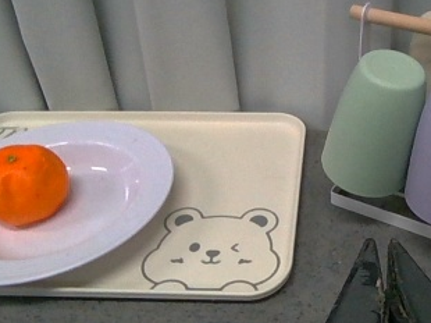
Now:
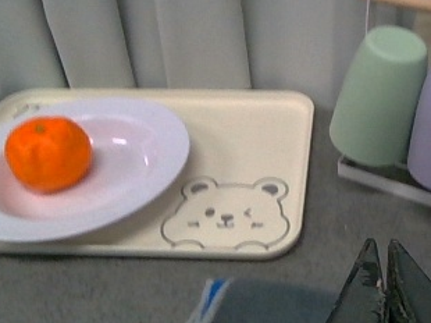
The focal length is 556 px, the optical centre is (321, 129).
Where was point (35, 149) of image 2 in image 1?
[6, 181]
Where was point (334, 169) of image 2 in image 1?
[327, 198]
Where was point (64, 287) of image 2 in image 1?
out of view
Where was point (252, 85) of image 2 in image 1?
[240, 107]
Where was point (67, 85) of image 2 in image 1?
[46, 107]
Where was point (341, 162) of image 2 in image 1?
[334, 191]
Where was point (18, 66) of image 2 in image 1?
out of view
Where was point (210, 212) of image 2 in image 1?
[195, 247]
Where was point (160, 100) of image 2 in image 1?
[144, 123]
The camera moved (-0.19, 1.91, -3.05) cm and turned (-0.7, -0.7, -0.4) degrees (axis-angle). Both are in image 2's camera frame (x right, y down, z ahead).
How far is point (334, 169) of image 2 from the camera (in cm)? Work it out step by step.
In image 1: (327, 198)
Lens distortion: small
With the camera's turn undone = (327, 198) rotated by (0.7, 0.7, 0.4) degrees = (333, 191)
Disparity in y = 191 - 169 = 22 px
Pixels from centre = 191 - 129 = 62 px
Depth = (focal length · move down - pixels from centre · move ahead) / disparity = (556 · 1.91 - 62 · (-3.05)) / 22 = (1061.96 - (-189.1)) / 22 = 1251.06 / 22 = 56.9 cm
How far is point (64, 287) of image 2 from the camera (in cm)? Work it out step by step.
In image 1: out of view, so can't triangulate
Depth ≈ 44.1 cm
